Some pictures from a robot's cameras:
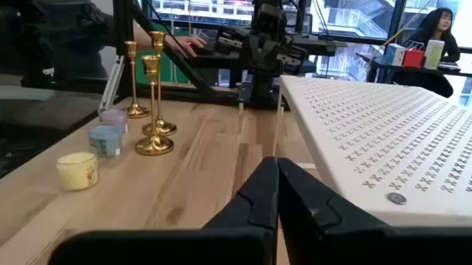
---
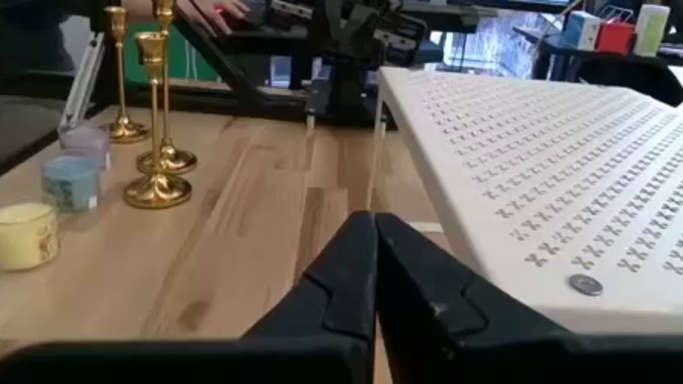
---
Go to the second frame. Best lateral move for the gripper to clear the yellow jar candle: right.
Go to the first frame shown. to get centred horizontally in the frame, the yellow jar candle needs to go right.
